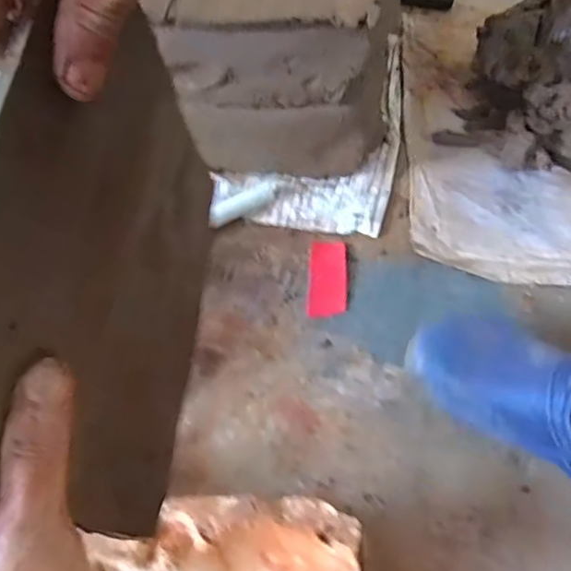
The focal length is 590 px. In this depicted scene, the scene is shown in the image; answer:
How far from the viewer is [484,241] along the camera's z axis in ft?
2.424

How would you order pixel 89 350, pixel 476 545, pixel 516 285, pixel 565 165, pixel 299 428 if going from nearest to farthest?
pixel 89 350 → pixel 476 545 → pixel 299 428 → pixel 516 285 → pixel 565 165

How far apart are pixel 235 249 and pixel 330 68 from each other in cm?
24.8

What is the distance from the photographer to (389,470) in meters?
0.593

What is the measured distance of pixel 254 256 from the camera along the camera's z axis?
737 mm

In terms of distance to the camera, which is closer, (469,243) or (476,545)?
(476,545)

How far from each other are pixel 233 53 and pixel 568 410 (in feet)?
1.565

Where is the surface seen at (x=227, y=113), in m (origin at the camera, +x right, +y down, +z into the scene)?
(-0.070, -0.209, 0.701)

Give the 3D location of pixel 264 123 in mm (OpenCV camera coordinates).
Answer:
(-26, -198, 708)

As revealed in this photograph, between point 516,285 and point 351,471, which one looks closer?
point 351,471

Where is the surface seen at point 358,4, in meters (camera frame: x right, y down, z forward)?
(0.079, -0.304, 0.623)

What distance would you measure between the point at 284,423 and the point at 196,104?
0.385 m

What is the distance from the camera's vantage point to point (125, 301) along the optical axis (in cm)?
28.3

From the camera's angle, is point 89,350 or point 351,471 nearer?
point 89,350

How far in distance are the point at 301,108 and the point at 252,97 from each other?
0.059 meters

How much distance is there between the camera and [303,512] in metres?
0.490

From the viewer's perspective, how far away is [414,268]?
0.716 m

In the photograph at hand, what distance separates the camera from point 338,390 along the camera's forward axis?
637 mm

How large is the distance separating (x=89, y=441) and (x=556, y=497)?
1.554 feet

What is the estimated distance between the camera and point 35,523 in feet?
0.637

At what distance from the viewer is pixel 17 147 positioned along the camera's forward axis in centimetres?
20.5

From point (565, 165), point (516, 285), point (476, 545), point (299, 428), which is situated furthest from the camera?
point (565, 165)

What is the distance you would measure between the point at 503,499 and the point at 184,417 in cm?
31.6
